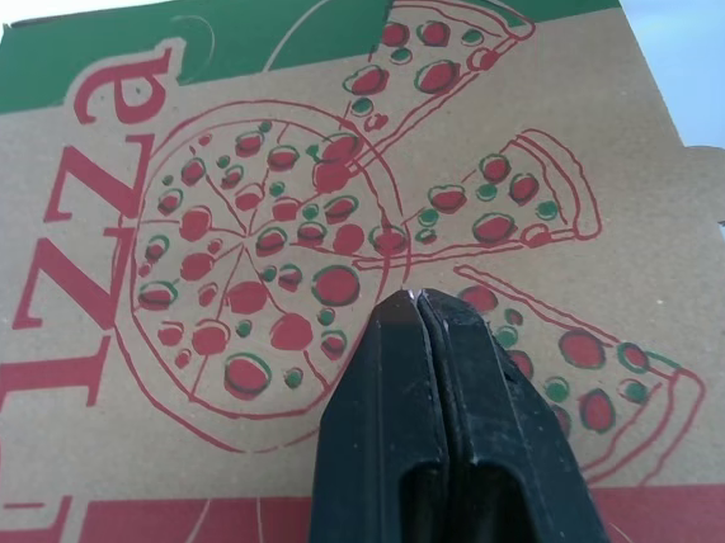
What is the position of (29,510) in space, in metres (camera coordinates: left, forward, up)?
(0.070, 0.106, -0.050)

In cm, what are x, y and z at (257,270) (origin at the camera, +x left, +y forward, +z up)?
(2.5, 12.1, 0.0)

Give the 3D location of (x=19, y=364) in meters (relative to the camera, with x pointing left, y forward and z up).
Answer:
(0.083, 0.122, -0.023)

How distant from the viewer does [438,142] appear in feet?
0.405

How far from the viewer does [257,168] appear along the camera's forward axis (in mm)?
134

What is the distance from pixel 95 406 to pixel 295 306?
5.0 centimetres

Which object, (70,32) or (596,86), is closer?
(596,86)

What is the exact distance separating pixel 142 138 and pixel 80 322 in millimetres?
57

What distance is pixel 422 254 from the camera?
0.113 meters

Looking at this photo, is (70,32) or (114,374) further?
(70,32)

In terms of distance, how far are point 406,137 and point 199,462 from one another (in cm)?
8.8

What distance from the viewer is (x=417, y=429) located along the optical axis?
0.060m

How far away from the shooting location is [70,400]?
0.115m

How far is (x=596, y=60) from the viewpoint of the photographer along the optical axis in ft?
0.401

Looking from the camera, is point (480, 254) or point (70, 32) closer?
point (480, 254)

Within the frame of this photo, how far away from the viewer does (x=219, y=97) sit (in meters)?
0.147

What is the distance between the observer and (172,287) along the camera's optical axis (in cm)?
12.4

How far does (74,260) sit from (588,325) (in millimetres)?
127

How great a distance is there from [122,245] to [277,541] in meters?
0.084

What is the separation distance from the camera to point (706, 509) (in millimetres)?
81

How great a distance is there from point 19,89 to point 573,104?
175 millimetres
